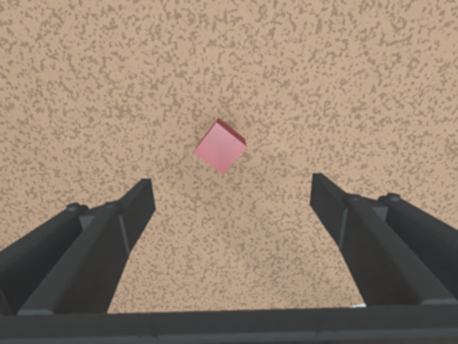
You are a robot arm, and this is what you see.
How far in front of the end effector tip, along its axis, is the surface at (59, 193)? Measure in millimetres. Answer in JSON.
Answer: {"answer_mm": 192}
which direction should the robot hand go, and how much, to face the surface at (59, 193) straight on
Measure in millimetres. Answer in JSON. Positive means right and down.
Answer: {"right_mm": -244, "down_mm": 94}
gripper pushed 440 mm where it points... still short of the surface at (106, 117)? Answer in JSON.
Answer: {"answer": false}
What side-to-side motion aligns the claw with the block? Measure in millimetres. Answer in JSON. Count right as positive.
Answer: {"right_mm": -10}
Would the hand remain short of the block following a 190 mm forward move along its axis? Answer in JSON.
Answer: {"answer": false}
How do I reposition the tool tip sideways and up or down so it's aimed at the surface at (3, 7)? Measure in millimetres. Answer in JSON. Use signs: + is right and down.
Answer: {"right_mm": -252, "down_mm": -133}
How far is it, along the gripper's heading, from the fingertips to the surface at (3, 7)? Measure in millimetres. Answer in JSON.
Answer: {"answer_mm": 195}
